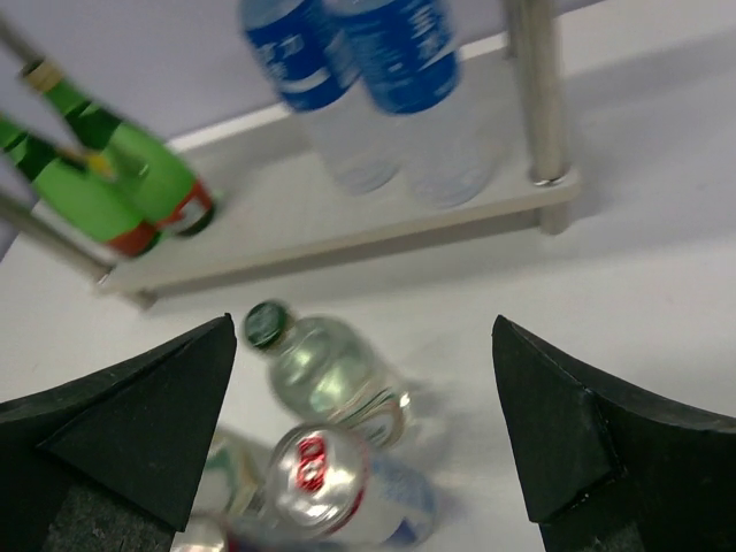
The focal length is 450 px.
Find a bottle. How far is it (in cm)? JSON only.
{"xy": [399, 39], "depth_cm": 24.6}
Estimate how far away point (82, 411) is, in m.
0.08
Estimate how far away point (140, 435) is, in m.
0.09
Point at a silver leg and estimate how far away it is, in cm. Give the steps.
Location: (537, 45)
Edges: (521, 93), (560, 87)
Apparent size = √((560 − 521)² + (93 − 87)²) = 39 px
True size ≈ 2.3 cm
Distance = focal length × true size ÷ apparent size = 450 × 2.3 ÷ 39 = 26.5 cm
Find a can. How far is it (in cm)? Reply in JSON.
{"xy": [336, 489], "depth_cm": 20.4}
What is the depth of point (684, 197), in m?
0.36
